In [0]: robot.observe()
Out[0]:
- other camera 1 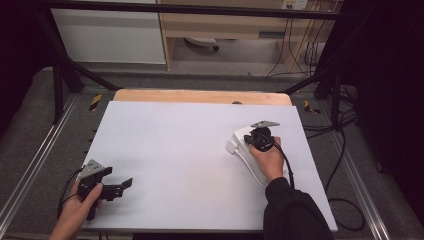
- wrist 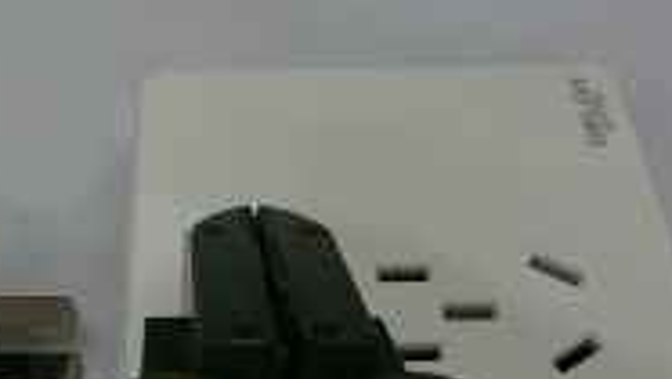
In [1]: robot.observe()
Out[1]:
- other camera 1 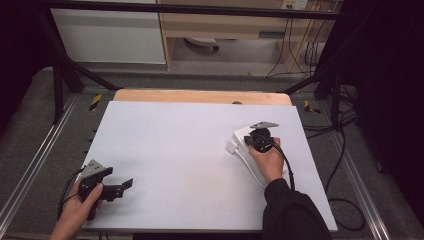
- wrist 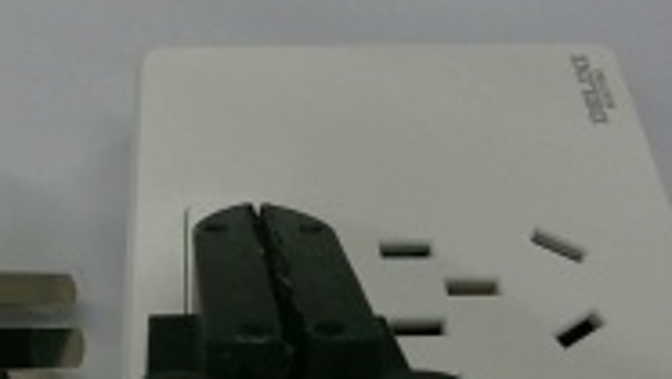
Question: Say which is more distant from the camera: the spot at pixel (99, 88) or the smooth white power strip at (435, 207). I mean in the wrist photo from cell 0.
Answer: spot at pixel (99, 88)

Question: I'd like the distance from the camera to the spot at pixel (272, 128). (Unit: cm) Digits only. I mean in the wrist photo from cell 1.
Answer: 13.3

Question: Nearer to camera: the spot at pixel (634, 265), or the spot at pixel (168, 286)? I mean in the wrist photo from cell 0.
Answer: spot at pixel (168, 286)

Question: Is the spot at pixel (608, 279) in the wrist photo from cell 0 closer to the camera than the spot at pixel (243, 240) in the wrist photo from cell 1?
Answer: No

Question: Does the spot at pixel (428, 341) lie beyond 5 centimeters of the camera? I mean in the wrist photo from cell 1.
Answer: Yes

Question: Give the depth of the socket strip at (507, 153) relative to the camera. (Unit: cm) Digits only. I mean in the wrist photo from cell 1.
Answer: 13.6

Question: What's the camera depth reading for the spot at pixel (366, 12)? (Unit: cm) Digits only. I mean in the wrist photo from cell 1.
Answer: 18.4

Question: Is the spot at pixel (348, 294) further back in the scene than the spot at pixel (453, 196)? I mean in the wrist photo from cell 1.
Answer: No

